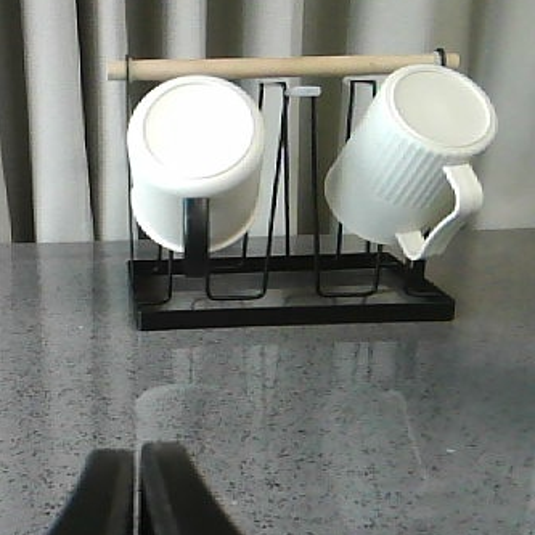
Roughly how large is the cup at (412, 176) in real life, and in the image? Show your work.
Actual span ≈ 11.8 cm
Edge pixels: (372, 241), (471, 81)
Span in pixels = √((471 − 372)² + (241 − 81)²) = 188 px
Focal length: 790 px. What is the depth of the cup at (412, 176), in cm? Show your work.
Depth = focal length × actual span / span in pixels = 790 × 11.8 / 188 = 49.6 cm
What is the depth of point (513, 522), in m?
0.333
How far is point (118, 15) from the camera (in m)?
0.703
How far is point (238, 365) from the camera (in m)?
0.487
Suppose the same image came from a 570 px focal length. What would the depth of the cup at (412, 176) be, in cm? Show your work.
Depth = focal length × actual span / span in pixels = 570 × 11.8 / 188 = 35.8 cm
